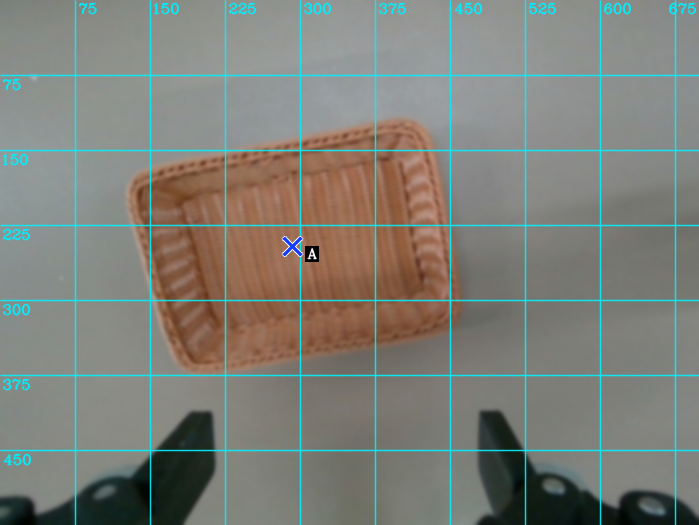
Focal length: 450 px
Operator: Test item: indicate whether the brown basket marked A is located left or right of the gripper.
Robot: left
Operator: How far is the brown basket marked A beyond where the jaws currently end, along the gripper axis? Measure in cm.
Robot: 40
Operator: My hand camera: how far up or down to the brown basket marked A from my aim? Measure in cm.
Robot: 3 up
